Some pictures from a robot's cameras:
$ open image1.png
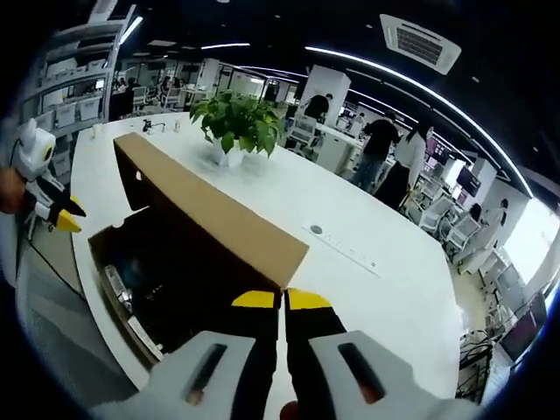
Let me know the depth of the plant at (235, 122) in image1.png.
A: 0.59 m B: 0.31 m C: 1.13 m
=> A
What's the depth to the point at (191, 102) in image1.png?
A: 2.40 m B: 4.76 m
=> B
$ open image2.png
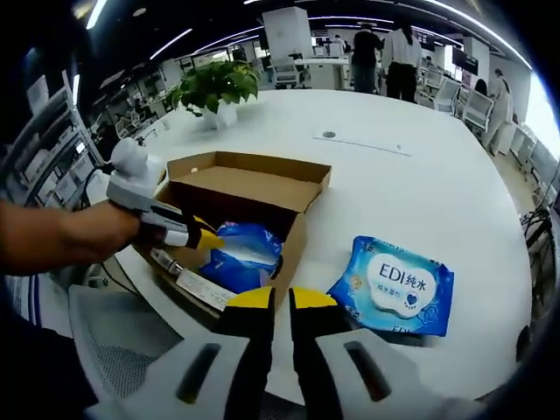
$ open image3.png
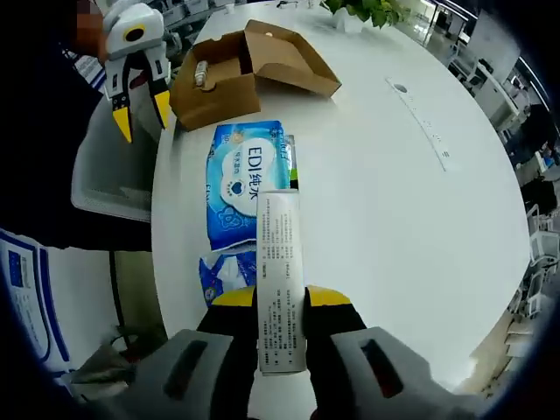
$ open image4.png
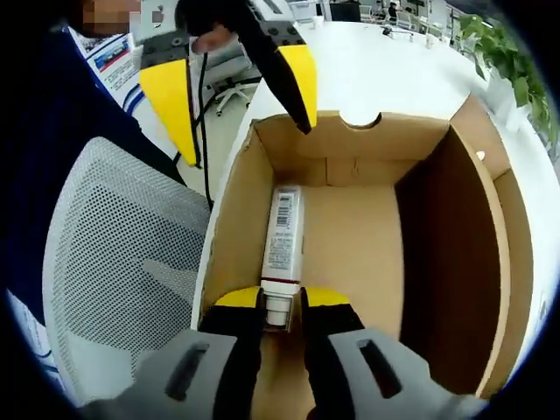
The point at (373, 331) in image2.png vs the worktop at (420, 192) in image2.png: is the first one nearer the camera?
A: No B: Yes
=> B
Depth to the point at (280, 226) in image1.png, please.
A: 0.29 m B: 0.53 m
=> B
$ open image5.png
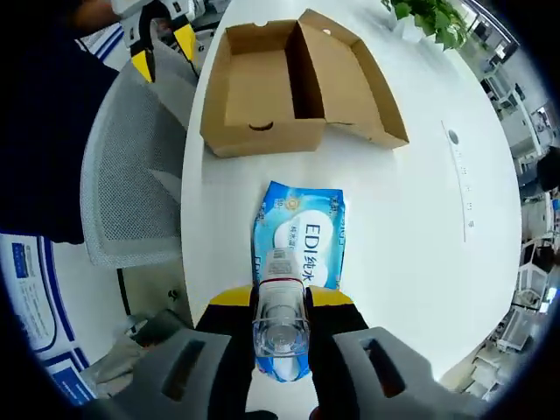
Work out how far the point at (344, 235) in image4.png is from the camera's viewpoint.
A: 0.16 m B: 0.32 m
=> A
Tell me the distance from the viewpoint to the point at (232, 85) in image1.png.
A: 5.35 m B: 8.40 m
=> A
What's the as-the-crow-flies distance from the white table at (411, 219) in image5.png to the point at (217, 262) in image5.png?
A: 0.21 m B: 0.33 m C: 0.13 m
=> B
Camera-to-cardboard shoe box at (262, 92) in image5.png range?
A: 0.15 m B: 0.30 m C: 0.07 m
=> B
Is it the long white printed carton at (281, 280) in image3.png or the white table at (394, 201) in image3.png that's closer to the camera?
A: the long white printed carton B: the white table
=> A
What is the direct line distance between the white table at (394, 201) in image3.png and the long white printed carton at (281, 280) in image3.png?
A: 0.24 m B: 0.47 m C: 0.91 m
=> A
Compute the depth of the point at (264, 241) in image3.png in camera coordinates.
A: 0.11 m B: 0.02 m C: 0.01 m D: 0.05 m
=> A
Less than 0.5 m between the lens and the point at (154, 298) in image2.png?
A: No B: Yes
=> B
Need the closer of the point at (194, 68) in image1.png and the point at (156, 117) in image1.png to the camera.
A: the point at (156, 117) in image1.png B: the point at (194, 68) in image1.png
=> A
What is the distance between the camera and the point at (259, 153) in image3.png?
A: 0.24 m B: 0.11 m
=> A
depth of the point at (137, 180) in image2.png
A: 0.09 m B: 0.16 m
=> B
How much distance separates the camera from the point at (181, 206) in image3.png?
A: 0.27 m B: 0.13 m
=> A
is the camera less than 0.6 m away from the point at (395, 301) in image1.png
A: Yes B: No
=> A
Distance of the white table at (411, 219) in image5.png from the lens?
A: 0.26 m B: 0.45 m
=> A
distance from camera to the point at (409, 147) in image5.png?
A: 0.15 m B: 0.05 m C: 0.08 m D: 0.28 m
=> D
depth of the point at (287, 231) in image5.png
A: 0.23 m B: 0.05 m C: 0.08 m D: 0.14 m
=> A
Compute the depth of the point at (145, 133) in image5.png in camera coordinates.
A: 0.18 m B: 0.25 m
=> B
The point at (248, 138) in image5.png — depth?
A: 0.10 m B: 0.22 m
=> B
